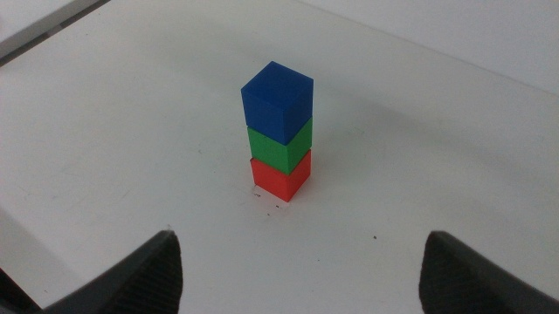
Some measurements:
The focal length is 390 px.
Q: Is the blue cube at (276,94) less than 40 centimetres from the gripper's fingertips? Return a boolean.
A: true
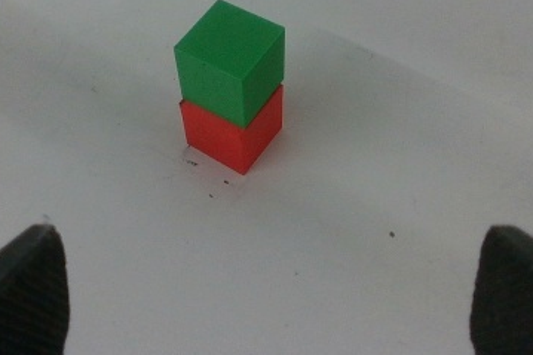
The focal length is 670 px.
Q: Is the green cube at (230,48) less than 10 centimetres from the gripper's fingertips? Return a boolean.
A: false
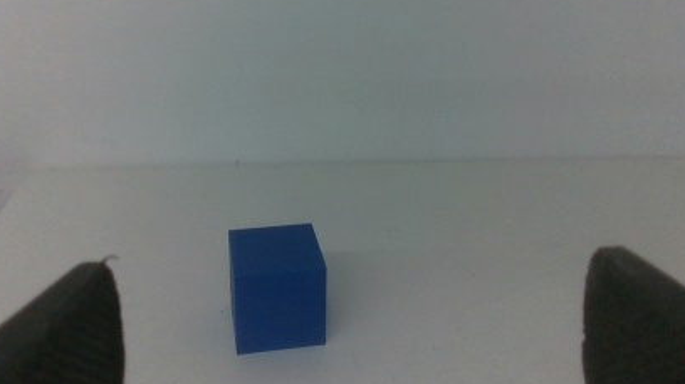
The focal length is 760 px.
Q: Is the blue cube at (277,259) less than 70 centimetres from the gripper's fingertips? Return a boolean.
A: true
